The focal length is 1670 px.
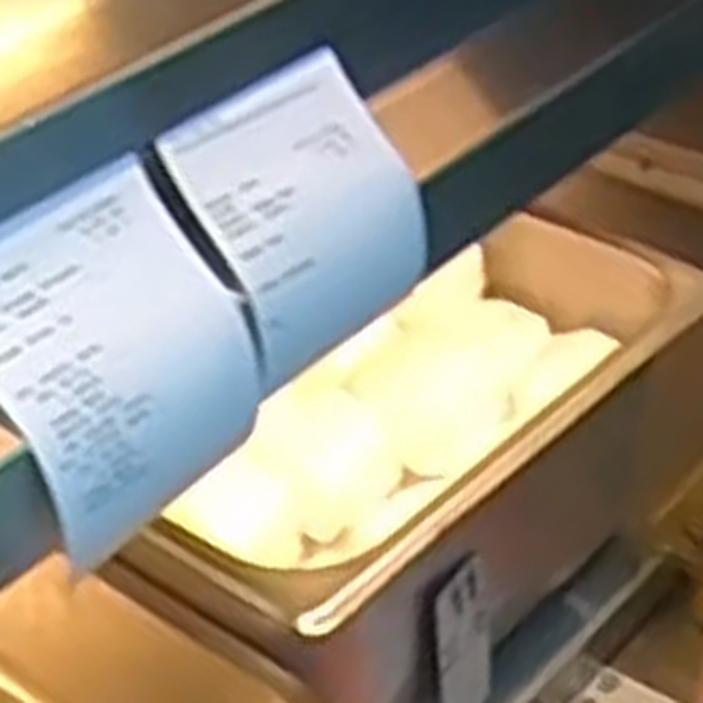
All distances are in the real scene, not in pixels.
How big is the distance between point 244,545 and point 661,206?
1.895ft

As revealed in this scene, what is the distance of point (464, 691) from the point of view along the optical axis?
0.79 m

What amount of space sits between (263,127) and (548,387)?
0.41m

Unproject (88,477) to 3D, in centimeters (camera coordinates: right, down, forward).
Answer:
(-7.0, 3.3, 44.8)

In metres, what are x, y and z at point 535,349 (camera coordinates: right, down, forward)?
(0.099, -0.002, 0.908)

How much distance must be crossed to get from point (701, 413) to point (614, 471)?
1.408 ft

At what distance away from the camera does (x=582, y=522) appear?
3.116 ft

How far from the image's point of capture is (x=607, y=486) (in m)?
0.92

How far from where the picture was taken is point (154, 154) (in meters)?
0.49

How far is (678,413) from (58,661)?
0.66m

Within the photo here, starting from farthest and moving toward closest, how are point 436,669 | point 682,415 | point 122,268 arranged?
point 682,415, point 436,669, point 122,268

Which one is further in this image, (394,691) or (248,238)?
(394,691)

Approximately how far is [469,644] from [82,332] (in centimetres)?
36.2

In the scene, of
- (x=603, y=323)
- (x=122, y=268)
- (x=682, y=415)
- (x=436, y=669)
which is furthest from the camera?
(x=682, y=415)

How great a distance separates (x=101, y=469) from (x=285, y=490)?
333 millimetres

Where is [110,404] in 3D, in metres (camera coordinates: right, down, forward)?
(-0.065, 0.014, 0.453)

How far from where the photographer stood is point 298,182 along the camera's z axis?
50.7 centimetres

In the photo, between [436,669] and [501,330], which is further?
[501,330]

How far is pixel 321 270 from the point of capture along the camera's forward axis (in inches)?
19.90

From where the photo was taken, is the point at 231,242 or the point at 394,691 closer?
the point at 231,242

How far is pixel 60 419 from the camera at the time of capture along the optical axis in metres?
0.44

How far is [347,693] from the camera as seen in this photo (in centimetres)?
75.9

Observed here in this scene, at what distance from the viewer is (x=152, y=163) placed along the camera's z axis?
0.49 meters
